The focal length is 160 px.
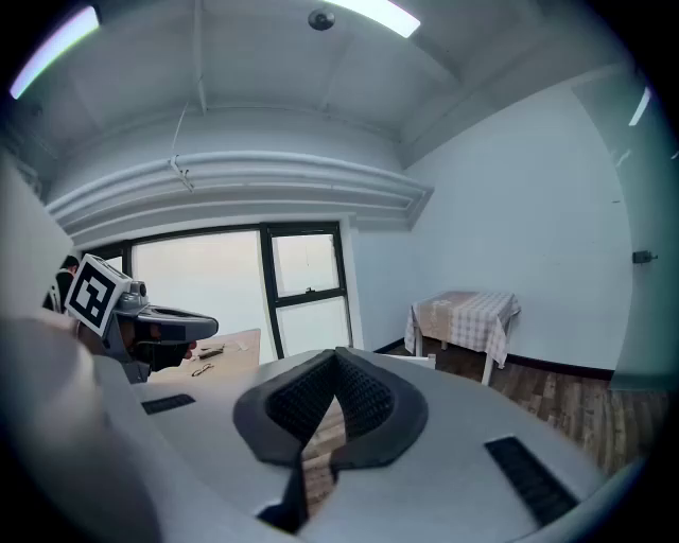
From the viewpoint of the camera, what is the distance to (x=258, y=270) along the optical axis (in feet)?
5.348

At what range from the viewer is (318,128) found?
1.536 meters

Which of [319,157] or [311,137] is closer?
[319,157]

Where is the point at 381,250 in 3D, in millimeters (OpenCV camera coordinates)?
(542, -233, 1952)

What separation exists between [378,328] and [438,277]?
99.7cm

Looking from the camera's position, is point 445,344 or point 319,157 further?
point 445,344

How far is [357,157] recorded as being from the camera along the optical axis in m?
1.735

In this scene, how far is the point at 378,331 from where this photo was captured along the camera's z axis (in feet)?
6.153

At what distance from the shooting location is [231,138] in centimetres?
114.7

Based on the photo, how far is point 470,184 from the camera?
50.88 inches

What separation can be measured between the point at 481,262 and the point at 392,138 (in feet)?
7.140

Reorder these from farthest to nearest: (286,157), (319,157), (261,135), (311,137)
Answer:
(311,137) > (261,135) > (319,157) > (286,157)

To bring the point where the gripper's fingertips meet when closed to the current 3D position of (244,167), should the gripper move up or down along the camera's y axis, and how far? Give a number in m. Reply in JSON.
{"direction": "up", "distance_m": 0.835}

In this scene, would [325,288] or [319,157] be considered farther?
[325,288]

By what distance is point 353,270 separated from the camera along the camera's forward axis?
5.814ft

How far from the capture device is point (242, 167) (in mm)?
994

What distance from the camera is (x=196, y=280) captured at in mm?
1342

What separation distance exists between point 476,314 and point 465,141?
1786 millimetres

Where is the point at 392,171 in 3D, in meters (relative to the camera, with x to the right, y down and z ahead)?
(0.751, -1.364, 1.965)

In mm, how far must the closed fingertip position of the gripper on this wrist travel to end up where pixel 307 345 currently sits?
1943

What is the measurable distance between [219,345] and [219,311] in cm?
64.2

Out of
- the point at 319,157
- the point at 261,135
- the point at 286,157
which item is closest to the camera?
the point at 286,157

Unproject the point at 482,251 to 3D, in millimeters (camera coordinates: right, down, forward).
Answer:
(1481, -181, 1319)

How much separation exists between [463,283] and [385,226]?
1168 mm

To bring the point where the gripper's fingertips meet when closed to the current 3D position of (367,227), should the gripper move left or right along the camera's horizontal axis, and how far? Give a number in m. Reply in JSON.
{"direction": "right", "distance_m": 0.366}

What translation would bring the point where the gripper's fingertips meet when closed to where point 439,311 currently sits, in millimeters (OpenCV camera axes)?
(854, 295, 1078)

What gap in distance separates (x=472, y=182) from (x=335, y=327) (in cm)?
229.8
